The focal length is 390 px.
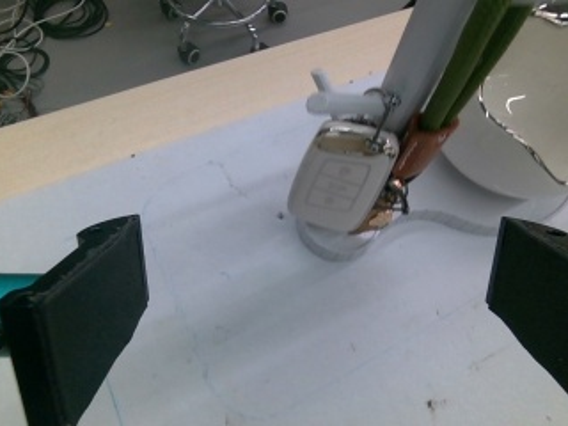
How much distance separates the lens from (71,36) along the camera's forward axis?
3.937ft

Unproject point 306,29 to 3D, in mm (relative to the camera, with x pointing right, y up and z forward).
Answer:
(75, 625, 1307)

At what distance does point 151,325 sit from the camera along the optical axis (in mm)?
242

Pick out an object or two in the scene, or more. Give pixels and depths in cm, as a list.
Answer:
- white key fob (341,181): 18.0 cm

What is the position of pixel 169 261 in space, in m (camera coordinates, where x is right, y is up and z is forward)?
(-0.078, -0.033, 0.261)

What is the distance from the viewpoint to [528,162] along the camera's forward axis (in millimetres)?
228

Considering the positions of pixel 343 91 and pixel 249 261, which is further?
pixel 343 91

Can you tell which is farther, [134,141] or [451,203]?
[134,141]

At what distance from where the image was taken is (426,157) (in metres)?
0.168

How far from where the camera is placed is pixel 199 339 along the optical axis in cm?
24.2

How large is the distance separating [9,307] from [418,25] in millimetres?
136

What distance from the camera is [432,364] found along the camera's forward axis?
250mm

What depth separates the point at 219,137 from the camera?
0.308 m

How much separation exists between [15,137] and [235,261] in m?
0.216

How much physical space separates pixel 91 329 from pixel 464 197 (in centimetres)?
28.1

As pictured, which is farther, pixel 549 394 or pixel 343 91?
pixel 343 91

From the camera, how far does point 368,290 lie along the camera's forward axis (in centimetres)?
26.7

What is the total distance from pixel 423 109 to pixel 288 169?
0.158m
